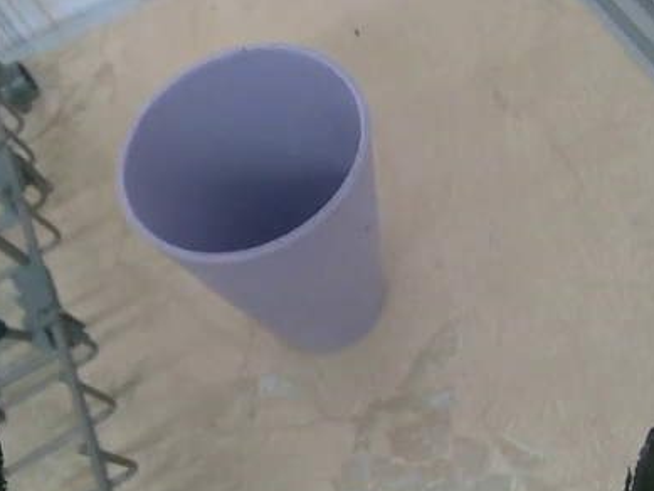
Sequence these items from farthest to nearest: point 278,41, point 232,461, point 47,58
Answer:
1. point 47,58
2. point 278,41
3. point 232,461

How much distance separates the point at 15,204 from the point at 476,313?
214 mm

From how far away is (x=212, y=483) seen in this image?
297mm

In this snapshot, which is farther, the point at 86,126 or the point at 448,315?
the point at 86,126

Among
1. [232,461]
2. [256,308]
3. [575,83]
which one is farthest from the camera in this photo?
[575,83]

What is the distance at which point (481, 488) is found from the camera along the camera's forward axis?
10.75 inches

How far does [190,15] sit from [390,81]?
15.9 cm

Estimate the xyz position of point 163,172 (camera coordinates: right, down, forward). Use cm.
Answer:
(-6.0, -2.7, 24.1)

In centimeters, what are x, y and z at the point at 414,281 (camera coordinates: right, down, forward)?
(4.2, 1.7, 32.1)

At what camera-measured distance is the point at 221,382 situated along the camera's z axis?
31.9 cm

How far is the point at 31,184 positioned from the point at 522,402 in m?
0.300

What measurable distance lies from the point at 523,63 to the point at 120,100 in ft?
0.821

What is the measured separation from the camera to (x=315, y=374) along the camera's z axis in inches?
12.24

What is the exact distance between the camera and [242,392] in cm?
31.4

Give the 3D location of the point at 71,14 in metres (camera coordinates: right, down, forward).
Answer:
(-0.196, -0.178, 0.499)

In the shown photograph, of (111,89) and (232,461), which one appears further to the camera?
(111,89)

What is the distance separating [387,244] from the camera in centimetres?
33.4

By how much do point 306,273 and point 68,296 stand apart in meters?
0.197

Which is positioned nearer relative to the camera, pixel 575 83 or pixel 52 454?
pixel 52 454

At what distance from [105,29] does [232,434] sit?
30.8 centimetres

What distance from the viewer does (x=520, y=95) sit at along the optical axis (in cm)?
35.9

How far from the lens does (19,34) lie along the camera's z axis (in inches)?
19.59

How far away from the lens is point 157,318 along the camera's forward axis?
1.123 ft
